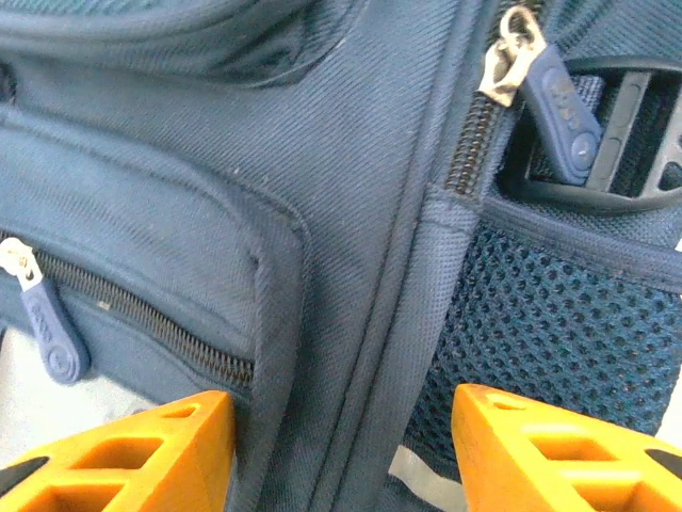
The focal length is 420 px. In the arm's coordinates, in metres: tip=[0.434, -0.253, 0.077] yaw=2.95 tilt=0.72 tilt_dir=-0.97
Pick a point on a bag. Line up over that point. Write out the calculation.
Bag: pixel (257, 202)
Spot straight below the gripper: (340, 405)
Error right in the image ≈ -0.017 m
Error up in the image ≈ 0.047 m
Image right, in the arm's axes = (cos(yaw), sin(yaw)) = (cos(2.95), sin(2.95)) = (-0.982, 0.190)
Image up, in the arm's axes = (-sin(yaw), cos(yaw)) = (-0.190, -0.982)
Move = error right × image right + error up × image up = -0.017 × (-0.982, 0.190) + 0.047 × (-0.190, -0.982) = (0.008, -0.049) m
New position = tip + move = (0.434, -0.253) + (0.008, -0.049) = (0.442, -0.302) m
Distance to move = √(0.008² + (-0.049)²) = 0.050 m
Lined up before the move (within 0.02 m)? 0.050 ≥ 0.02, so no
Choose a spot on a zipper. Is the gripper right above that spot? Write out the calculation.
Zipper: pixel (232, 370)
Spot straight below the gripper: (340, 405)
Error right in the image ≈ -0.026 m
Error up in the image ≈ 0.006 m
Image right, in the arm's axes = (cos(yaw), sin(yaw)) = (cos(2.95), sin(2.95)) = (-0.982, 0.190)
Image up, in the arm's axes = (-sin(yaw), cos(yaw)) = (-0.190, -0.982)
Move = error right × image right + error up × image up = -0.026 × (-0.982, 0.190) + 0.006 × (-0.190, -0.982) = (0.024, -0.011) m
New position = tip + move = (0.434, -0.253) + (0.024, -0.011) = (0.458, -0.264) m
Distance to move = √(0.024² + (-0.011)²) = 0.026 m
Lined up (within 0.02 m)? 0.026 ≥ 0.02, so no
